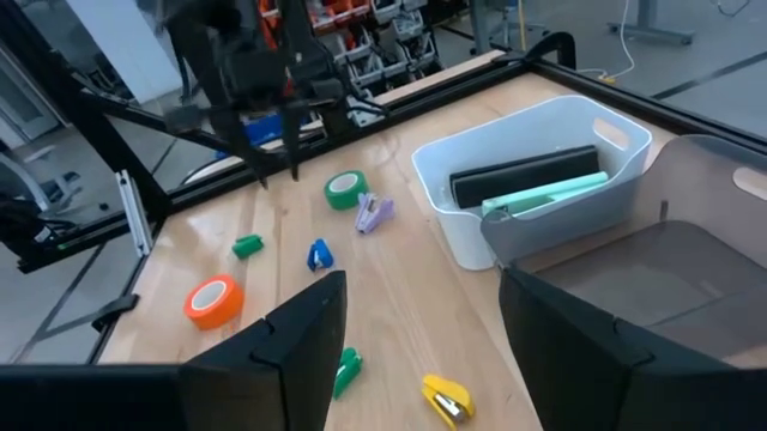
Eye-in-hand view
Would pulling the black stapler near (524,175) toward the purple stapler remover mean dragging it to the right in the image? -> no
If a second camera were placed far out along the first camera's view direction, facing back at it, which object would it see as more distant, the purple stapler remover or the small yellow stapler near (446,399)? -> the small yellow stapler
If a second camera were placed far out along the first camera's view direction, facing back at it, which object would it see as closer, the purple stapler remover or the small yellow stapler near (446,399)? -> the purple stapler remover
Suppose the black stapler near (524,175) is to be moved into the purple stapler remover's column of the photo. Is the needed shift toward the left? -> yes
